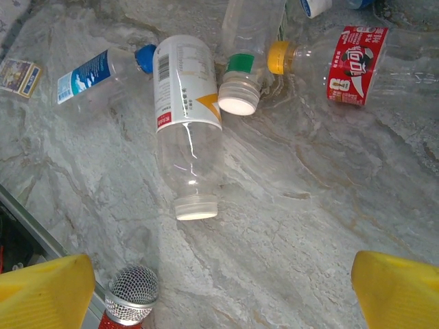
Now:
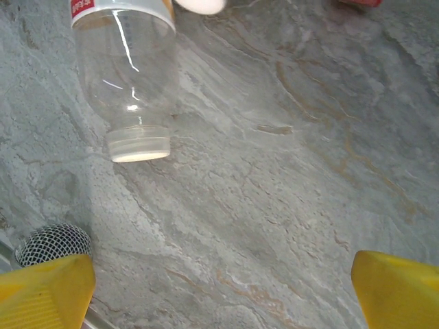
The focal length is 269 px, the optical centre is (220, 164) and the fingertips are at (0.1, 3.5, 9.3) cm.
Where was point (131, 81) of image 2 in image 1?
[191, 162]
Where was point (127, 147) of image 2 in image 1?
[187, 209]
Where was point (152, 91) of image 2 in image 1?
[206, 168]
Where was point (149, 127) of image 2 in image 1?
[203, 195]
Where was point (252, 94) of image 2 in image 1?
[279, 169]
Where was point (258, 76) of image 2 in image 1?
[282, 155]
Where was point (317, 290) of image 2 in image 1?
out of view
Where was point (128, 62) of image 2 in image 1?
[190, 151]
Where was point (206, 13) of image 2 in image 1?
[243, 114]
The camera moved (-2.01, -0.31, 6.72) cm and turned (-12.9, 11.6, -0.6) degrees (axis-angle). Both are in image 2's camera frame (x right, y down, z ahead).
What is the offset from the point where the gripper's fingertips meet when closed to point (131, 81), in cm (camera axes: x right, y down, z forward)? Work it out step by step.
Match in image 1: (191, 162)
Lens distortion: small, but there's too little parallax to triangulate reliably
Depth by eye ≈ 16.6 cm
Right of the camera = (x - centre x) · depth / focal length = (131 - 220) · 16.6 / 269 = -5.5 cm
Down from the camera = (y - centre y) · depth / focal length = (81 - 164) · 16.6 / 269 = -5.1 cm
Offset = (right, down, depth) - fingertips = (-5.5, -5.1, 16.6) - (0.1, 3.5, 9.3) = (-5.6, -8.6, 7.3) cm
If I closed now, would that point be between the fingertips? no
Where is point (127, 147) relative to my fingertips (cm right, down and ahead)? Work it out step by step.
Match in image 1: (187, 209)
Lens distortion: small
With the camera's turn undone = (187, 209) rotated by (12.9, -11.6, 0.6) degrees = (130, 148)
Shift in x = 130 - 127 = 3 px, too small to triangulate
Depth by eye ≈ 16.4 cm
Right of the camera = (x - centre x) · depth / focal length = (127 - 220) · 16.4 / 269 = -5.7 cm
Down from the camera = (y - centre y) · depth / focal length = (147 - 164) · 16.4 / 269 = -1.0 cm
Offset = (right, down, depth) - fingertips = (-5.7, -1.0, 16.4) - (0.1, 3.5, 9.3) = (-5.8, -4.5, 7.1) cm
If I closed now, would that point be between the fingertips? no
